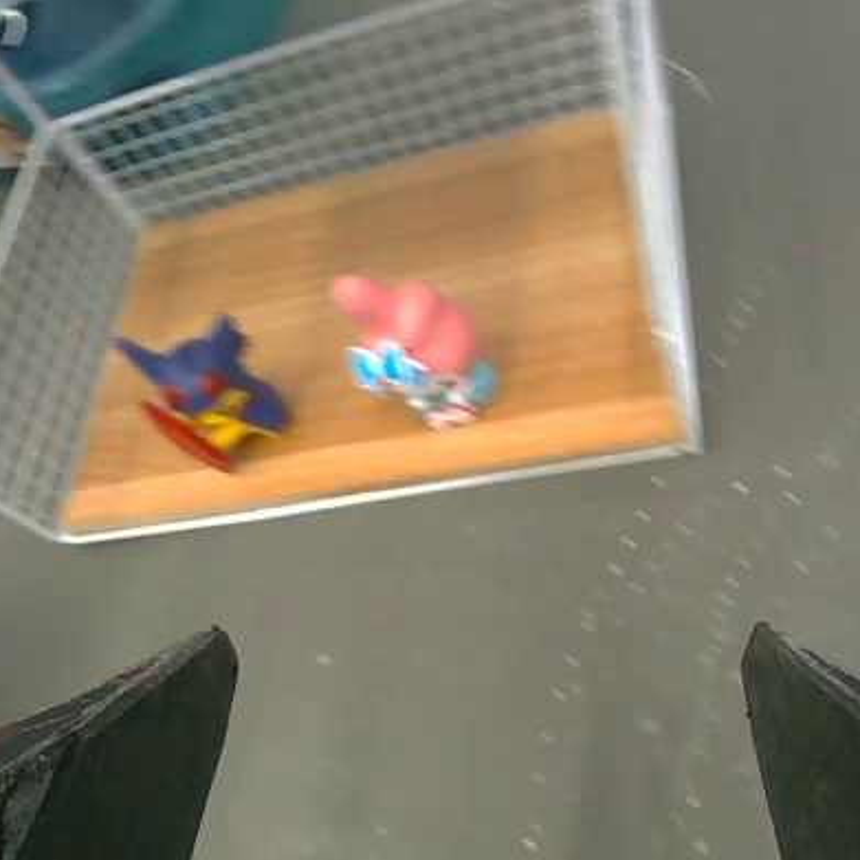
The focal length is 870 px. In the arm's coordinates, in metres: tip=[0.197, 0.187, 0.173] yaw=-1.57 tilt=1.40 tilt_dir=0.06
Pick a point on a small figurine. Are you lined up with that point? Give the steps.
Small figurine: at (214, 405)
Where the gripper would land, going straight down: (652, 823)
Error right in the picture ≈ -0.152 m
Error up in the picture ≈ 0.161 m
Picture right, in the arm's axes = (cos(yaw), sin(yaw)) = (cos(-1.57), sin(-1.57)) = (0.001, -1.000)
Picture up, in the arm's axes = (-sin(yaw), cos(yaw)) = (1.000, 0.001)
Move = error right · picture right + error up · picture up = -0.152 · (0.001, -1.000) + 0.161 · (1.000, 0.001) = (0.161, 0.152) m
New position = tip + move = (0.197, 0.187) + (0.161, 0.152) = (0.358, 0.339) m
Distance to move = √(0.161² + 0.152²) = 0.221 m
Lined up (within 0.02 m)? 0.221 ≥ 0.02, so no
